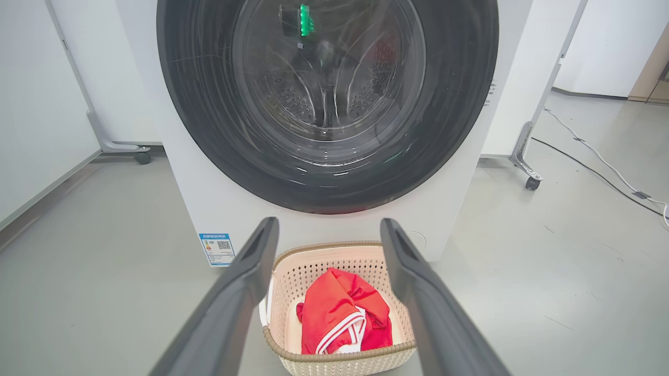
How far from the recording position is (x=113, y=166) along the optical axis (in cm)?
99.8

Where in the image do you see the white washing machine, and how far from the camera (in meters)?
[219, 208], 0.514 meters

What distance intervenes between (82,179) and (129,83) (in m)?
0.412

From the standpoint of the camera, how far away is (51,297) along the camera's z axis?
0.528 metres

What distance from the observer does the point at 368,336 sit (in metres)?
0.450

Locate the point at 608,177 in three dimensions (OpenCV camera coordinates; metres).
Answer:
(1.258, -0.033, 1.119)

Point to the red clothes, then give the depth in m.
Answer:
(335,308), 0.433 m

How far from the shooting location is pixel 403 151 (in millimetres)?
425

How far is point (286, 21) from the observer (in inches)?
14.56

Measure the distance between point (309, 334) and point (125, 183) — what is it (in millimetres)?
895

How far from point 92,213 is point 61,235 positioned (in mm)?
99

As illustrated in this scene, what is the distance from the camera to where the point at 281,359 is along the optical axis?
333mm

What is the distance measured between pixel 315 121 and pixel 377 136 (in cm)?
11.5

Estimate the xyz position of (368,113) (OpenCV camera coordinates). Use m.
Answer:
(0.060, -0.126, 0.451)

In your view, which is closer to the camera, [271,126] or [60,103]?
[271,126]

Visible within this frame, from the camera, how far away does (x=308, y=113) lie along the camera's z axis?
0.456 meters

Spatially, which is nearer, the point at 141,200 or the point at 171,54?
the point at 171,54

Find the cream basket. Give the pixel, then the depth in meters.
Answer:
(335, 251), 0.526 meters

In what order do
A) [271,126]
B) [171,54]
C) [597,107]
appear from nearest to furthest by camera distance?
[171,54], [271,126], [597,107]

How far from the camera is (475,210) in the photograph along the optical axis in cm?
87.4
